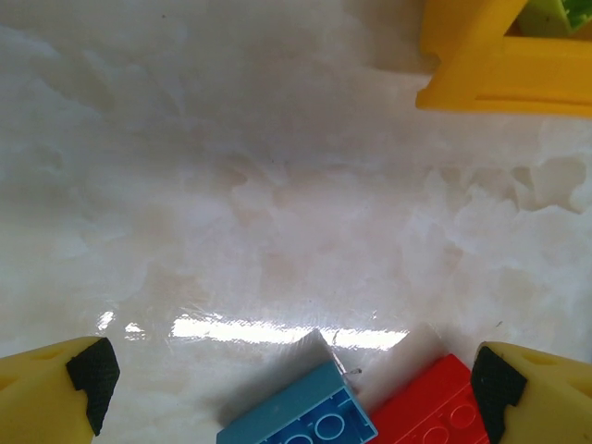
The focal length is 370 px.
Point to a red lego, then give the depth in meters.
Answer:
(425,417), 0.160 meters

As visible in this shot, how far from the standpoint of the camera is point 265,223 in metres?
0.15

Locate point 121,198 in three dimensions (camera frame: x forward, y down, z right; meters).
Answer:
(0.142, -0.010, -0.066)

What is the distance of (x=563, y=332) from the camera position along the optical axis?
0.629 ft

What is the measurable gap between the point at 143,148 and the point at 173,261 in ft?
0.15

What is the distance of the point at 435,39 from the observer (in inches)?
5.39

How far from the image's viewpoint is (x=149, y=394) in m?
0.16

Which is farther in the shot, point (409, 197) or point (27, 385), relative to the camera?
point (409, 197)

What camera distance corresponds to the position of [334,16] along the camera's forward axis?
0.460 ft

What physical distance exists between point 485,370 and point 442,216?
0.09 meters

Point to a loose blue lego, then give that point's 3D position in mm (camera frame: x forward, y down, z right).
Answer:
(301,421), at (154, 83, 5)

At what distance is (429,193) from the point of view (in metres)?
0.16

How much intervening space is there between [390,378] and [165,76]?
170 millimetres

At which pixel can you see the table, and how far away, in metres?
[278,185], 0.151 metres

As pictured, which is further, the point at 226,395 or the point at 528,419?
the point at 226,395

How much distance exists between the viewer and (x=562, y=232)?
0.18 m

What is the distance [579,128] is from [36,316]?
0.25m

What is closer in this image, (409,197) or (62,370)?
(62,370)

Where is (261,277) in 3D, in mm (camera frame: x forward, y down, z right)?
(158, 23, -12)

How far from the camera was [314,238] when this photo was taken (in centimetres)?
15.8
